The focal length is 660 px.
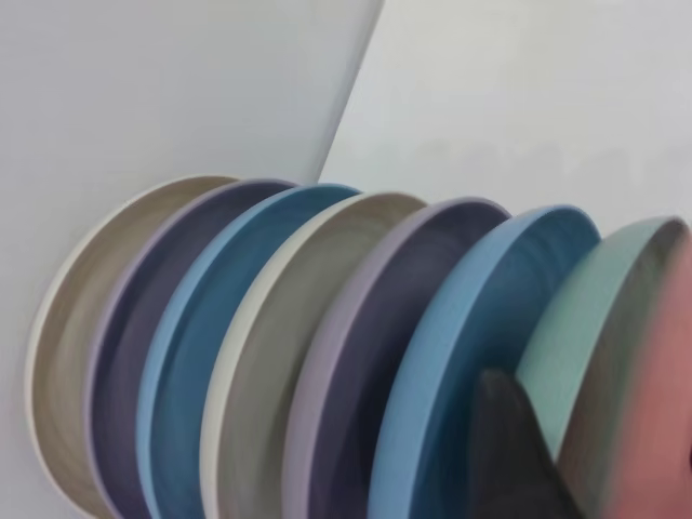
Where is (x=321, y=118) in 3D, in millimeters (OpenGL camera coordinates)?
(-24, 112, -498)

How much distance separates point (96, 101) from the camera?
363 mm

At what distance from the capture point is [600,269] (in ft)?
0.71

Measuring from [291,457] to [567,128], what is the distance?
299 mm

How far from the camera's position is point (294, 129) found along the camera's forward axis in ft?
1.57

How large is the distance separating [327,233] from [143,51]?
0.19 m

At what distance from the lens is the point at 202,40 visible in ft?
1.33

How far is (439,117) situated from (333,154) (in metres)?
0.09

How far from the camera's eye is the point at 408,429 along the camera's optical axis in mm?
192

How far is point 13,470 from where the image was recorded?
1.185 ft

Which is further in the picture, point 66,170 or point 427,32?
point 427,32

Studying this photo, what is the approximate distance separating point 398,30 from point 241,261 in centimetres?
30.4

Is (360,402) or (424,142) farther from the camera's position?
(424,142)

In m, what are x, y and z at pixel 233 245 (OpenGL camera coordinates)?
(-0.049, 0.009, -0.270)

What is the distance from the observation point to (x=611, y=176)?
0.40 metres

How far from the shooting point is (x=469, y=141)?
45.3 cm

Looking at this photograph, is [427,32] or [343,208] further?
[427,32]

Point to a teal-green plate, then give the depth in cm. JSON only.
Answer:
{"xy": [588, 324], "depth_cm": 19.3}
